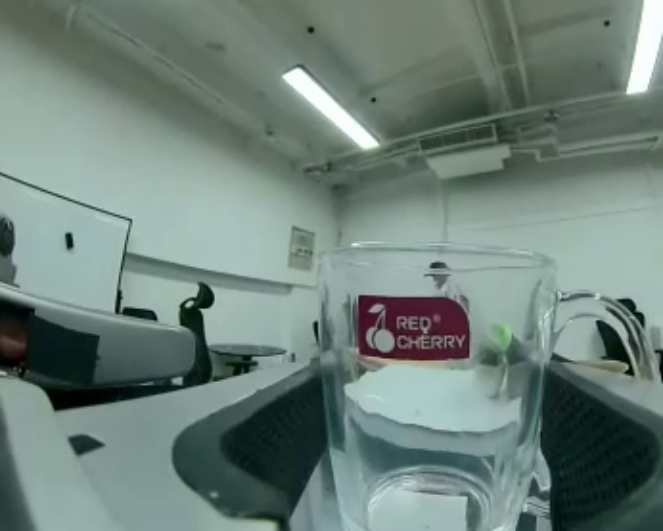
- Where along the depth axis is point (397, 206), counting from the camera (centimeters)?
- Roughly 424.0 centimeters from the viewpoint.
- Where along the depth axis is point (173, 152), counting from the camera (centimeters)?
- Roughly 295.9 centimeters from the viewpoint.
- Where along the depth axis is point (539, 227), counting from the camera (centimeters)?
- Roughly 278.4 centimeters from the viewpoint.
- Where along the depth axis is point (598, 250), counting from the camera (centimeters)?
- Roughly 227.0 centimeters from the viewpoint.
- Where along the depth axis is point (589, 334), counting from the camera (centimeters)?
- Roughly 227.1 centimeters from the viewpoint.
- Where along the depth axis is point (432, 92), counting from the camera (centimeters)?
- Roughly 280.3 centimeters from the viewpoint.
